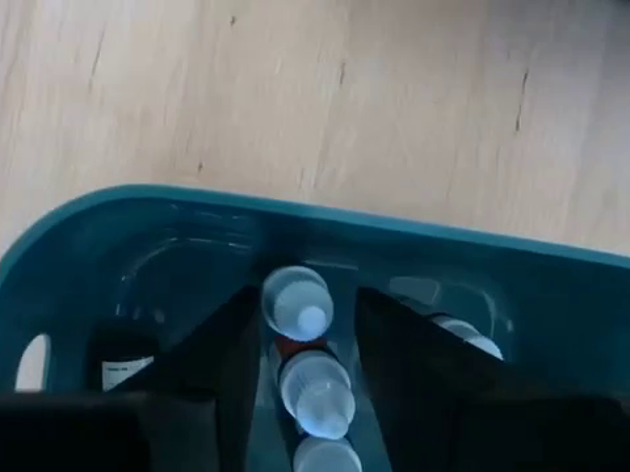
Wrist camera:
The separation between the fingertips and the grey-blue tray at (91, 262) measures 2.2 in.
